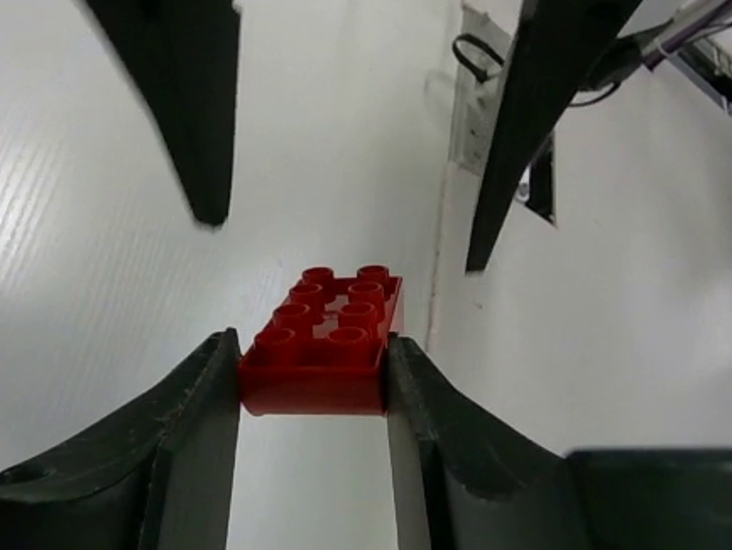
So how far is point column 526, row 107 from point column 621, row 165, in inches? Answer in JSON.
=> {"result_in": 25.8}
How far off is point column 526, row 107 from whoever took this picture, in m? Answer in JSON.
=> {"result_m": 0.136}
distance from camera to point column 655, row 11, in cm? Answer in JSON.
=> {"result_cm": 44.1}
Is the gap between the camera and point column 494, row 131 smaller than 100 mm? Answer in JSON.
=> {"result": false}
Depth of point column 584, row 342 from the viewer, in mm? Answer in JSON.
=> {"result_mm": 578}
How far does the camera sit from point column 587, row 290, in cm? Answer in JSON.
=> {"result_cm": 61.0}
